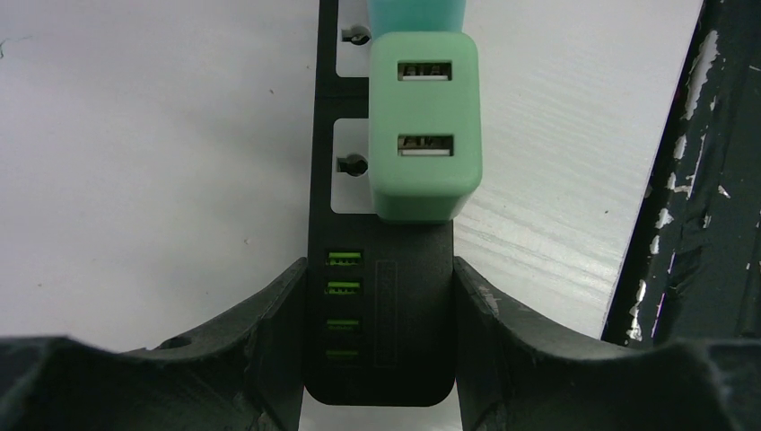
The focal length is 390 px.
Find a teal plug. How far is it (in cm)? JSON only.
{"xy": [426, 163], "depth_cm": 8.5}
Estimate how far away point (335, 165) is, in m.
0.13
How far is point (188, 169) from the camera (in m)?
0.17
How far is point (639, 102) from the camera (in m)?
0.17
